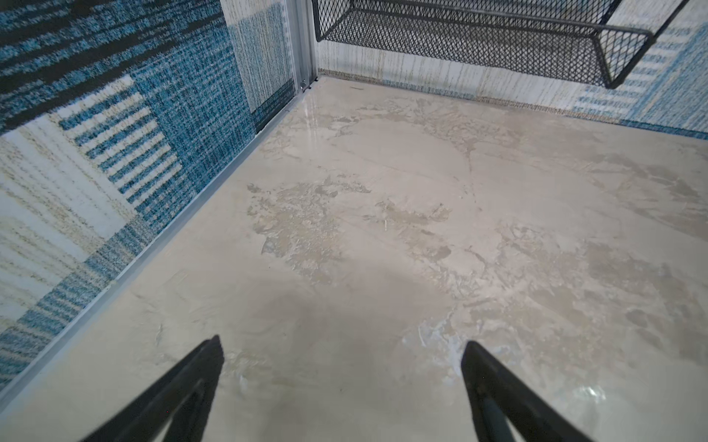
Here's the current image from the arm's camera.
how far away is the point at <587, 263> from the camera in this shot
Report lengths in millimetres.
Approximately 211 mm.
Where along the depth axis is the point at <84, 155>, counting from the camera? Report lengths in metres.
Approximately 0.21 m.
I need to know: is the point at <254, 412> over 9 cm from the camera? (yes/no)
Yes.
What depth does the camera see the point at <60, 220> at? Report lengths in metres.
Approximately 0.21 m.
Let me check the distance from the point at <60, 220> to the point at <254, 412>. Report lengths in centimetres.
Approximately 22 cm.
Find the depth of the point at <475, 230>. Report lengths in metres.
Approximately 0.23 m.
